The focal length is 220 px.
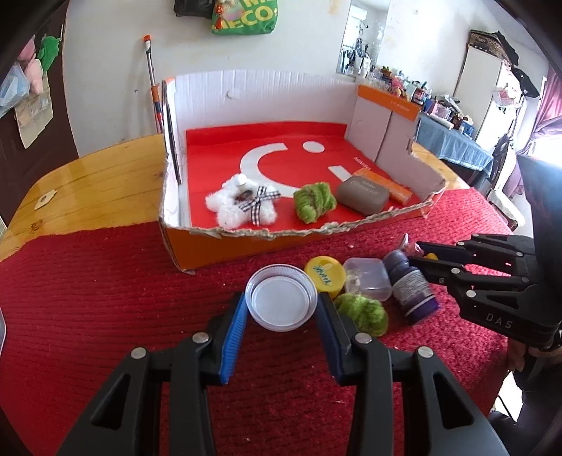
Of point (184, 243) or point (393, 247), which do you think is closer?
point (184, 243)

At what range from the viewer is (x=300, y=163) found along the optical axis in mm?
256

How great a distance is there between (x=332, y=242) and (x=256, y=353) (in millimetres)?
106

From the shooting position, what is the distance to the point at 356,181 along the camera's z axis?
204 millimetres

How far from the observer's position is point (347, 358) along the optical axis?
69 mm

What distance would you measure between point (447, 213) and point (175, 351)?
0.34 meters

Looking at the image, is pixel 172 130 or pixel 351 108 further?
pixel 351 108

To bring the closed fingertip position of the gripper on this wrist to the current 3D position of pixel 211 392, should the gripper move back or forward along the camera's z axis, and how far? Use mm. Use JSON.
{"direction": "back", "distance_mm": 38}

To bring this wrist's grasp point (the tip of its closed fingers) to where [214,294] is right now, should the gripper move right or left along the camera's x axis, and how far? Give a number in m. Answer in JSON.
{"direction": "left", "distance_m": 0.043}

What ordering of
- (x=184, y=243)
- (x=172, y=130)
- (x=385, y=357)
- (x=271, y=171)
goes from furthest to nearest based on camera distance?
1. (x=271, y=171)
2. (x=172, y=130)
3. (x=184, y=243)
4. (x=385, y=357)

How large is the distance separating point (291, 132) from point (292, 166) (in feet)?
0.30

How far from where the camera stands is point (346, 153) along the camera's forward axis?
0.29 meters

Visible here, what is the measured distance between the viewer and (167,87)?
0.387ft

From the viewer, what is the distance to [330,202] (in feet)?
0.57

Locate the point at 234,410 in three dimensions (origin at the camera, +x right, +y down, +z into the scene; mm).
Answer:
(-25, 91, 88)

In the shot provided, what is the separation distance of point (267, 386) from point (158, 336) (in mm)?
71

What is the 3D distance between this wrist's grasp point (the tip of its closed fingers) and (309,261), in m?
0.03

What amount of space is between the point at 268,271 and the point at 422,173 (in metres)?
0.23

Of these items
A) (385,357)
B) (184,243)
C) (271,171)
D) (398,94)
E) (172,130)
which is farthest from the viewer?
(398,94)

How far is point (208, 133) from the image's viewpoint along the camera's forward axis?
25.1cm

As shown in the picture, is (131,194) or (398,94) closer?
(131,194)

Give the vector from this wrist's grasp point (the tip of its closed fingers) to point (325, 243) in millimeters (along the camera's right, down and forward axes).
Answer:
(36, -33, 43)

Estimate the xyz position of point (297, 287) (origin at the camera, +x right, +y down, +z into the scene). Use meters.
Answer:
(0.010, 0.028, 0.130)

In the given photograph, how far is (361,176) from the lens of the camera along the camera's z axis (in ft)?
0.71

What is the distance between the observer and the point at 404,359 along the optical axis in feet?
0.21

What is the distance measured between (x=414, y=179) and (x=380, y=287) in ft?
0.58

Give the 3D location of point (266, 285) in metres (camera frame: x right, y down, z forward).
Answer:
(-0.009, 0.027, 0.129)
